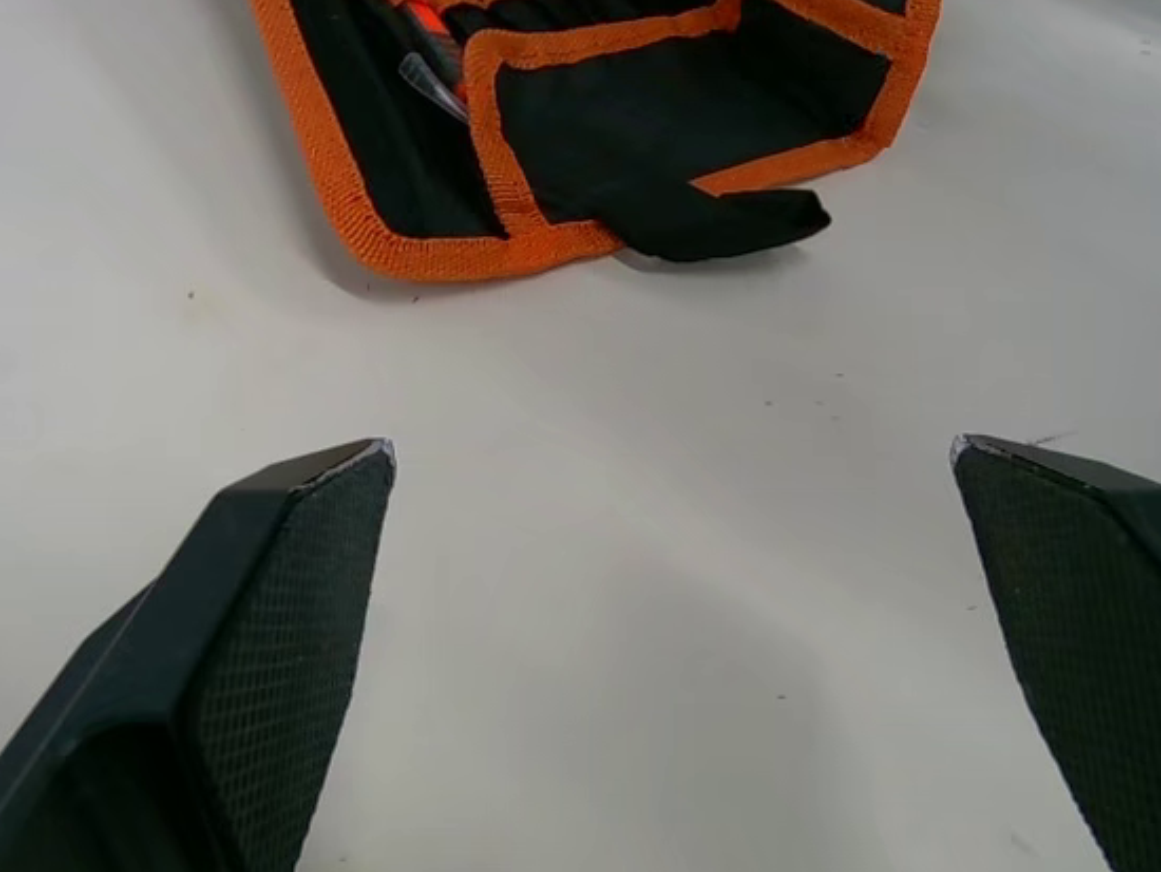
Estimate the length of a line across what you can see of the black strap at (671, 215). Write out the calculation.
Real span ≈ 6.5 cm
Edges: (539, 198), (811, 235)
Span in the image = √((811 − 539)² + (235 − 198)²) = 275 px
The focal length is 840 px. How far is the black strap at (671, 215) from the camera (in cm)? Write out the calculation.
Depth = focal length × real span / span in the image = 840 × 6.5 / 275 = 19.9 cm
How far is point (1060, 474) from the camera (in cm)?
8.0
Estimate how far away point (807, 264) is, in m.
0.21
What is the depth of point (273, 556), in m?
0.07
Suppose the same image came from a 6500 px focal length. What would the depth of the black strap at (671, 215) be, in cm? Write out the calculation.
Depth = focal length × real span / span in the image = 6500 × 6.5 / 275 = 153.6 cm
